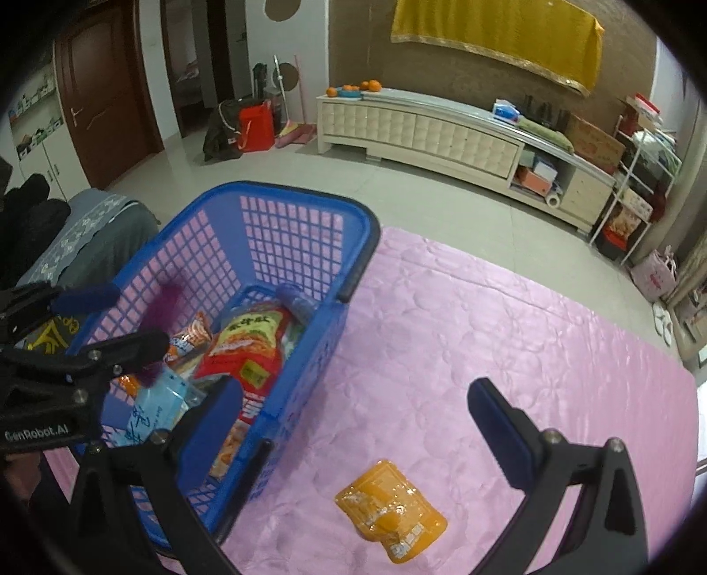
Query: Can you tell how far the point at 244,257 is from the camera, in mm? Reply in plain English.
Result: Looks like 283 millimeters.
Query: Can you tell how far the pink cloth located at 508,319 is from the camera, in mm? Reply in plain English.
Result: Looks like 290 millimeters.
Query: Can you tell how far the point at 340,511 is from the camera, in mm? Reply in plain English.
Result: Looks like 173 millimeters.
Query: Can you tell how far the point at 394,152 is from the camera, in mm? Reply in plain English.
Result: Looks like 1322 millimeters.
Query: Can you tell how far the point at 285,300 is from the camera, in mm? Reply in plain English.
Result: Looks like 266 millimeters.
Query: Can you tell how far the point at 478,297 is from the camera, in mm? Reply in plain English.
Result: Looks like 308 millimeters.
Query: Which is closer to the camera if you compare the point at 163,119 and the point at 494,178? Reply in plain English.
Result: The point at 494,178 is closer to the camera.
